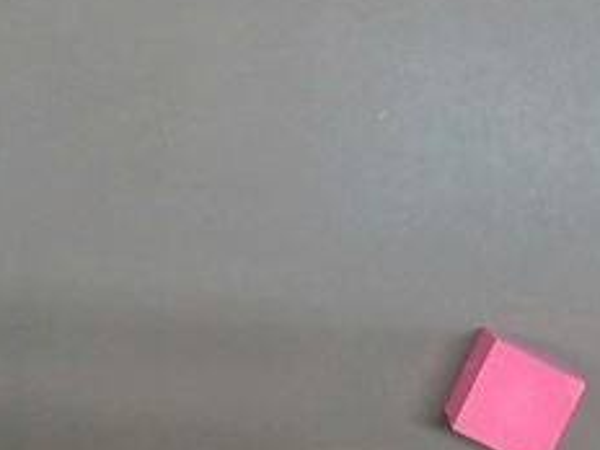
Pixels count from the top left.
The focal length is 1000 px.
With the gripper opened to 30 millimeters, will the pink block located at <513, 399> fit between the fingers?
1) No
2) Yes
1) No
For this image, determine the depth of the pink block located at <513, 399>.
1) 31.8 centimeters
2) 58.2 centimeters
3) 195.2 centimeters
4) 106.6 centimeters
2) 58.2 centimeters
